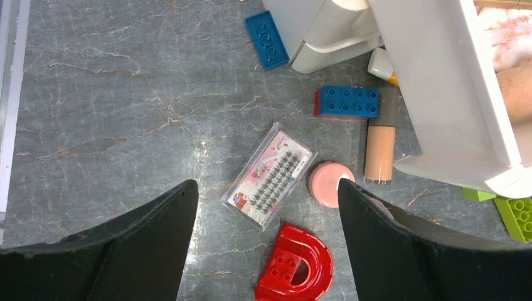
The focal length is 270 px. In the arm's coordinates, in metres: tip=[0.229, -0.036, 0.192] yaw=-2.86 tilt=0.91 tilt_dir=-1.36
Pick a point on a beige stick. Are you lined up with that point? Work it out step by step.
Beige stick: pixel (379, 147)
Where the gripper would land if lowered vertically: (253, 170)
Gap right in the image ~ 0.149 m
Gap up in the image ~ 0.027 m
Image right, in the arm's axes = (cos(yaw), sin(yaw)) = (cos(-2.86), sin(-2.86)) = (-0.961, -0.278)
Image up, in the arm's axes = (-sin(yaw), cos(yaw)) = (0.278, -0.961)
Move = gap right * image right + gap up * image up = 0.149 * (-0.961, -0.278) + 0.027 * (0.278, -0.961) = (-0.136, -0.067) m
New position = tip + move = (0.229, -0.036) + (-0.136, -0.067) = (0.093, -0.103) m
Distance to move = sqrt((-0.136)**2 + (-0.067)**2) = 0.152 m
Lined up (within 0.02 m)? 0.152 >= 0.02, so no
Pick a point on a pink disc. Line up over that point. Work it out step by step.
Pink disc: pixel (329, 184)
Where the gripper would land if lowered vertically: (253, 170)
Gap right in the image ~ 0.091 m
Gap up in the image ~ -0.018 m
Image right, in the arm's axes = (cos(yaw), sin(yaw)) = (cos(-2.86), sin(-2.86)) = (-0.961, -0.278)
Image up, in the arm's axes = (-sin(yaw), cos(yaw)) = (0.278, -0.961)
Move = gap right * image right + gap up * image up = 0.091 * (-0.961, -0.278) + (-0.018) * (0.278, -0.961) = (-0.092, -0.008) m
New position = tip + move = (0.229, -0.036) + (-0.092, -0.008) = (0.137, -0.044) m
Distance to move = sqrt((-0.092)**2 + (-0.008)**2) = 0.092 m
Already lined up (within 0.02 m)? 0.092 >= 0.02, so no
